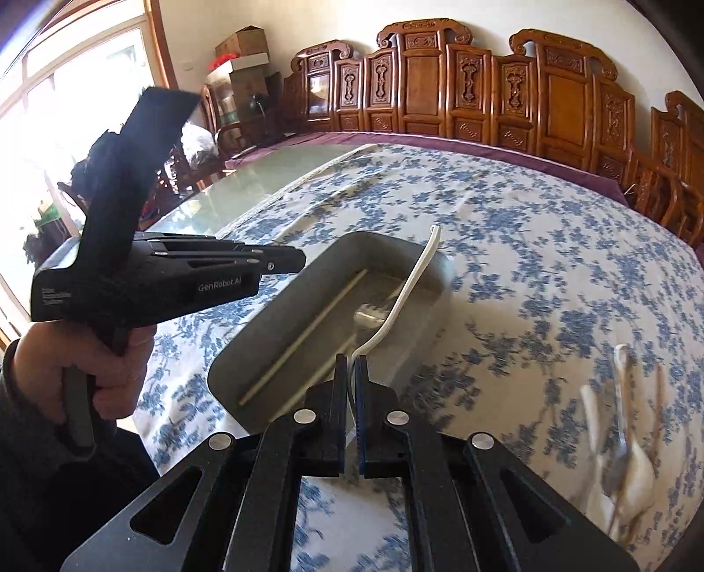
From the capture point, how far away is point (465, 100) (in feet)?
3.046

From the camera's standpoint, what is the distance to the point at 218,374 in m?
0.187

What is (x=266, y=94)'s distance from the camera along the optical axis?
148.8cm

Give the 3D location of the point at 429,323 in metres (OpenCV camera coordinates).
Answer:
(0.056, 0.019, 0.187)

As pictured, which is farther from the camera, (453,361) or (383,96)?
(383,96)

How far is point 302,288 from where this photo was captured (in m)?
0.246

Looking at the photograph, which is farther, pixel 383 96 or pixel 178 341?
pixel 383 96

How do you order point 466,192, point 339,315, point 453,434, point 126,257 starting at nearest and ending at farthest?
1. point 126,257
2. point 453,434
3. point 339,315
4. point 466,192

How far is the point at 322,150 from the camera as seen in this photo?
73.3 cm

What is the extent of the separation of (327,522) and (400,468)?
0.134 m

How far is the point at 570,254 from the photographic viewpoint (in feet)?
0.904

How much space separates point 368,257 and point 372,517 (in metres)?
0.246

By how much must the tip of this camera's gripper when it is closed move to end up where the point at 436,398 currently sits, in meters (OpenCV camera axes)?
(0.067, 0.044, 0.066)

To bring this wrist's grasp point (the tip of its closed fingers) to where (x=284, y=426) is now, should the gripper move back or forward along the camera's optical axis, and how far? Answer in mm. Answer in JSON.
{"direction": "back", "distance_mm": 55}

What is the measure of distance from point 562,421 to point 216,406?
30.3cm

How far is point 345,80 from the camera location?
1.229 meters

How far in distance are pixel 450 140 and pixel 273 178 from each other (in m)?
0.893

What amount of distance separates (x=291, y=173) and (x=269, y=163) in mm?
188

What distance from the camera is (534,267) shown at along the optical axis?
0.273 m

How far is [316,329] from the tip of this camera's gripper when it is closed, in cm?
13.8

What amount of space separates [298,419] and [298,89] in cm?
202.6

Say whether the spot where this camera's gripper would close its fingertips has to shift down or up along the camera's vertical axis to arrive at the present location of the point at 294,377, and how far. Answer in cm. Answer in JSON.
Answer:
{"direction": "down", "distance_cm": 3.4}

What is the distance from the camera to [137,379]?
123mm

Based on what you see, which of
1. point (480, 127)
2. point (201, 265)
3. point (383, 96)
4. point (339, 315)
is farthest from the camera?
point (383, 96)

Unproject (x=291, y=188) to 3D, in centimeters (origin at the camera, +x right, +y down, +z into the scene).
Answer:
(-12.4, -22.8, 53.3)

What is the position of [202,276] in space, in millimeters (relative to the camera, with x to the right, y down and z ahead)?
(-65, -9, 107)

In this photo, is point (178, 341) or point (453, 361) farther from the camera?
point (178, 341)
